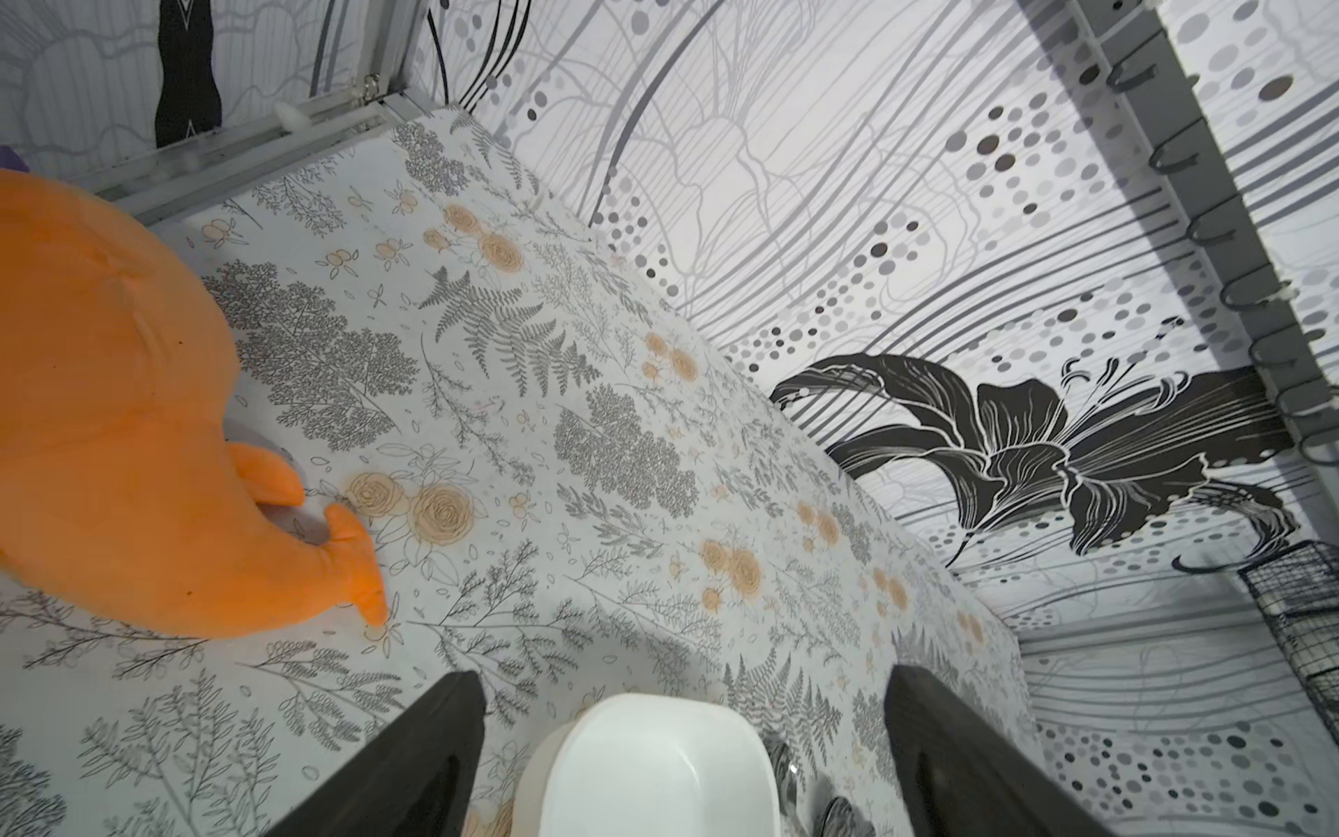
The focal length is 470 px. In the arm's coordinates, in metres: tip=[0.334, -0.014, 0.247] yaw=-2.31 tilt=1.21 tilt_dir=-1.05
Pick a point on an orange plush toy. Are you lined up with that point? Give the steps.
Orange plush toy: at (137, 530)
Spot straight below the gripper: (388, 747)
Error right in the image: about -0.123 m
Error up in the image: about 0.060 m
Image right, in the arm's axes = (cos(yaw), sin(yaw)) = (cos(-2.31), sin(-2.31)) = (-0.674, -0.739)
Image up, in the arm's axes = (-sin(yaw), cos(yaw)) = (0.739, -0.674)
Move = error right * image right + error up * image up = -0.123 * (-0.674, -0.739) + 0.060 * (0.739, -0.674) = (0.127, 0.050) m
Goal = tip + move = (0.334, -0.014) + (0.127, 0.050) = (0.461, 0.036) m
Distance to move = sqrt(0.127^2 + 0.050^2) = 0.136 m
Lined up (within 0.02 m)? 0.136 >= 0.02, so no
